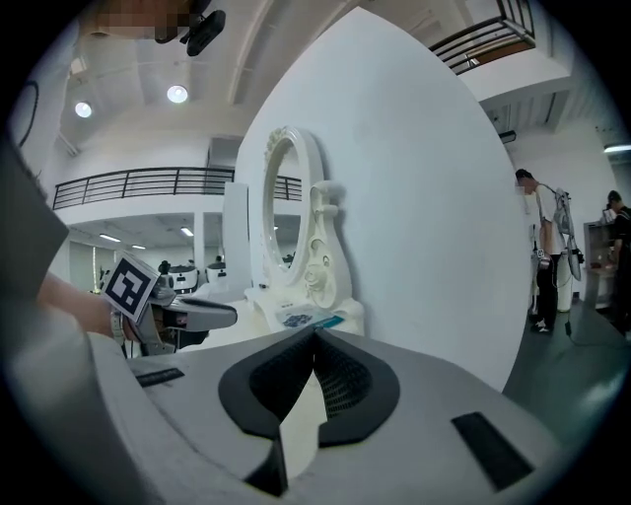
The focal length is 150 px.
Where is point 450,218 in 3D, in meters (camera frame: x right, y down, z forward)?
(0.200, -0.049, 0.175)

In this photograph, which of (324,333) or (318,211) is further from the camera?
(318,211)

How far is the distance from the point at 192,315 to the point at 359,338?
7.87 inches

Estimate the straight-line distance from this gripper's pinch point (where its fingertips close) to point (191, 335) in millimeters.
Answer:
208

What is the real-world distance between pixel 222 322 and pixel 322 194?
12.72 inches

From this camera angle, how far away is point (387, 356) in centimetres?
6.8

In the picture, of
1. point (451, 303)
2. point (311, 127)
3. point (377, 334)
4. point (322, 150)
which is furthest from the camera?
point (311, 127)

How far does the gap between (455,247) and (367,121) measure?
324mm

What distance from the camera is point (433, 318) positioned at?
0.639 ft

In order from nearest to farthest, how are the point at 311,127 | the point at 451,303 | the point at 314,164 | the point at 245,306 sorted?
the point at 451,303 < the point at 314,164 < the point at 311,127 < the point at 245,306

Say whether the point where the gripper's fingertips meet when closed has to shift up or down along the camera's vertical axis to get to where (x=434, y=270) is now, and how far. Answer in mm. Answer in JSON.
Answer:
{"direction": "up", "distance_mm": 22}

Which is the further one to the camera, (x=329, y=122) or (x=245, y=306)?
(x=245, y=306)

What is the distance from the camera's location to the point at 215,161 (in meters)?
3.654

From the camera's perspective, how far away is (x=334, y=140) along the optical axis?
0.365 metres

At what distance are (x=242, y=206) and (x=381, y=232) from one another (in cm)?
155.2

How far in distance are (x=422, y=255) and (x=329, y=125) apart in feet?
1.455

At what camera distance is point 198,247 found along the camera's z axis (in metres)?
2.864

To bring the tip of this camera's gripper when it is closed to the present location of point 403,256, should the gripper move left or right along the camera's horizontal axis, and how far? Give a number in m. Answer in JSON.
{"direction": "right", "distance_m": 0.163}

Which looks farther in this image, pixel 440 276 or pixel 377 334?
pixel 377 334

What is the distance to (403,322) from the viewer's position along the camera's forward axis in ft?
0.780

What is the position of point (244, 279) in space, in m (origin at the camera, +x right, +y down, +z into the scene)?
(-0.729, 0.285, 1.404)

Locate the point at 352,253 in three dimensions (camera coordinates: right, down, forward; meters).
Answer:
(0.085, 0.006, 0.341)

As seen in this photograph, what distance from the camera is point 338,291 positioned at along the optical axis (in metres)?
0.311

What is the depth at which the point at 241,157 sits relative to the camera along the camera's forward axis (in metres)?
2.238

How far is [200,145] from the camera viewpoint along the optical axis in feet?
10.176

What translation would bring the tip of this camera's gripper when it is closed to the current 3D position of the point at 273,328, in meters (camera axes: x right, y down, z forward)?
(-0.088, 0.120, 0.197)

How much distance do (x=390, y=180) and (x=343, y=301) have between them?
26.6cm
